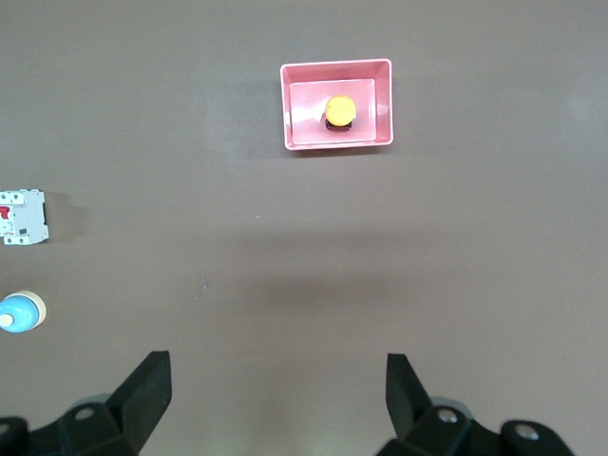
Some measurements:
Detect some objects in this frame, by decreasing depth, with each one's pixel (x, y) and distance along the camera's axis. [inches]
1. blue and white bottle: [24, 311], 22.2 in
2. pink plastic tray: [306, 87], 21.2 in
3. white circuit breaker: [22, 212], 20.4 in
4. yellow push button: [340, 111], 18.4 in

